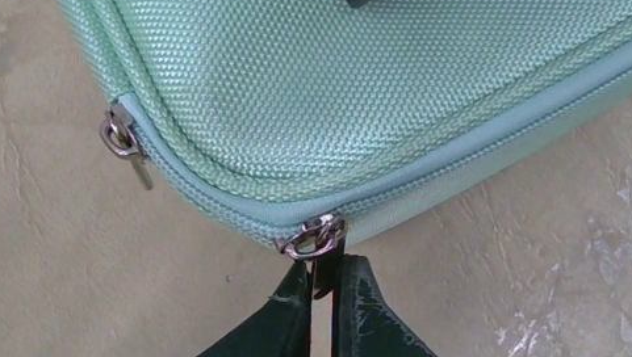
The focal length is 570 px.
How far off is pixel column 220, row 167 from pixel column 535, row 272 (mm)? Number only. 133
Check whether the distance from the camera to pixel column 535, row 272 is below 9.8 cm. No
